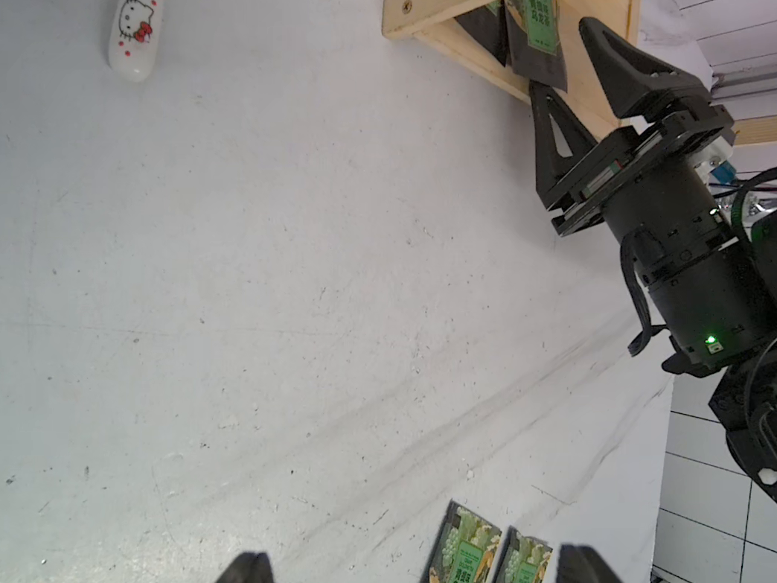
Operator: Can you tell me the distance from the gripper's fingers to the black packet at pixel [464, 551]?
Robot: 31.6 centimeters.
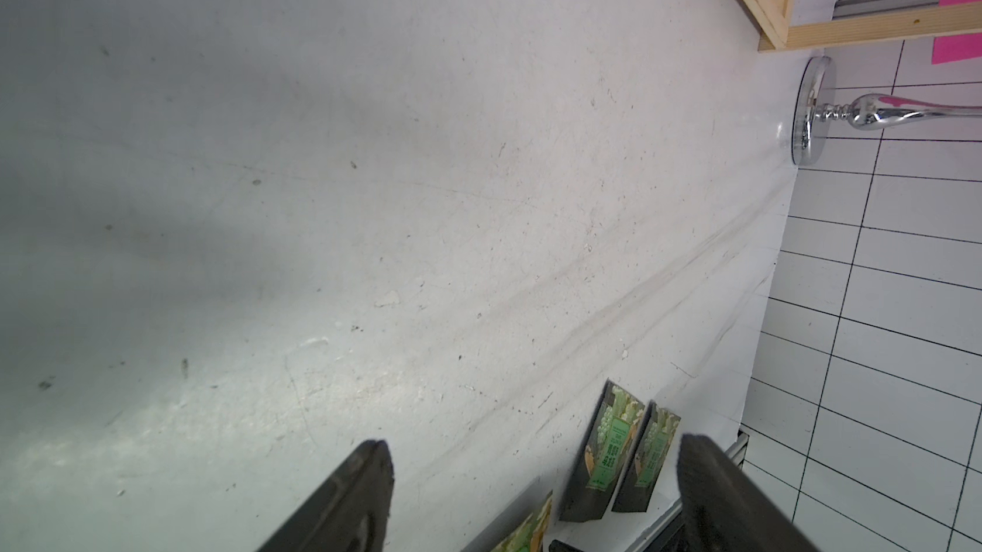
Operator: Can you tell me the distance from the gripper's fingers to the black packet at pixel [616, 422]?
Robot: 23.0 centimeters.
